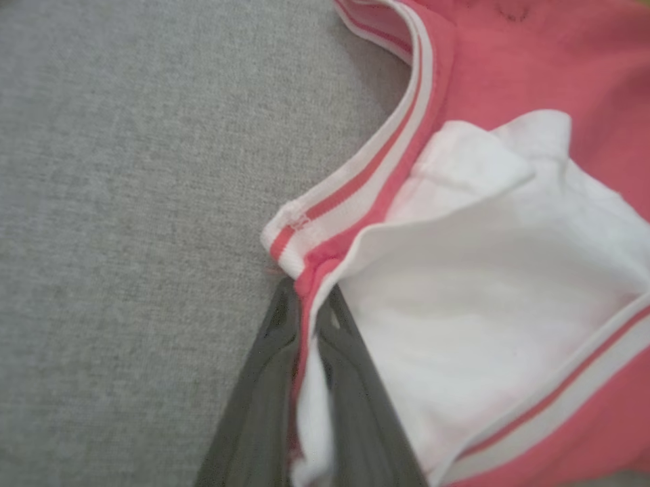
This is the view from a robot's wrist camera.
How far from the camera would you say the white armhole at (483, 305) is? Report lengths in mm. 103 mm
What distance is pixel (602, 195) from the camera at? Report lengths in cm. 12.4 cm
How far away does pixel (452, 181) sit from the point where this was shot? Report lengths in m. 0.104 m
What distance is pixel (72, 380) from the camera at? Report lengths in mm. 72 mm
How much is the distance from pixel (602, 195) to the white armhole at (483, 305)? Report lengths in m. 0.067 m
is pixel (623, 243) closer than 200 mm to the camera yep
